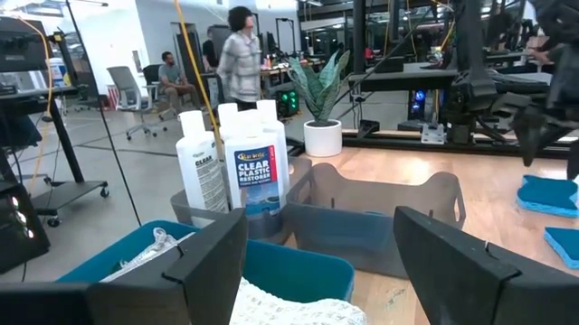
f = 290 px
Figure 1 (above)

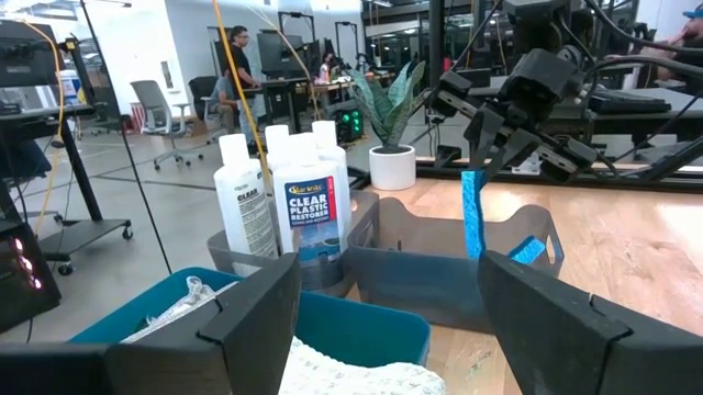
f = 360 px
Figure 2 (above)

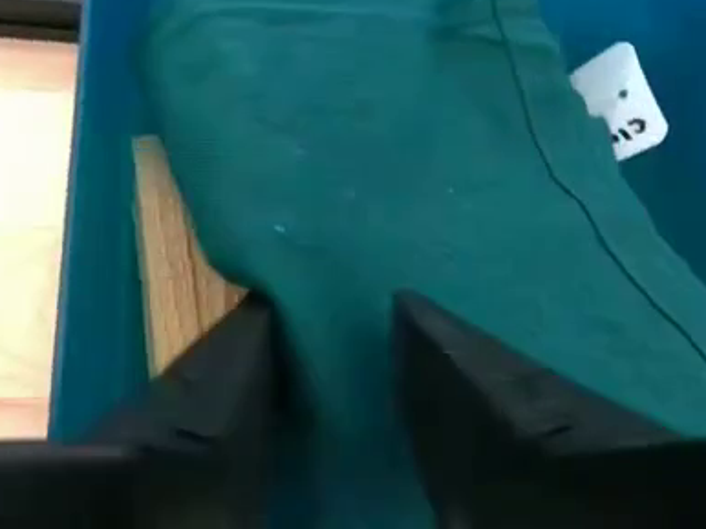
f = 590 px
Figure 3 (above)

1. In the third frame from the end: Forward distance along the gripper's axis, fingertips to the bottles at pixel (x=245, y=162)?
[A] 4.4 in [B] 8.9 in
B
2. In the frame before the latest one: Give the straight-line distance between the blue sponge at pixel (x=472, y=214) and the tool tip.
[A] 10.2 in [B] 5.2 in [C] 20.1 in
A
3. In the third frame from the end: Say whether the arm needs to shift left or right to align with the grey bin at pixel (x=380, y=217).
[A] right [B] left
A
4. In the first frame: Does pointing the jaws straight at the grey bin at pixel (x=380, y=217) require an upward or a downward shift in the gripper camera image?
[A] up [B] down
B
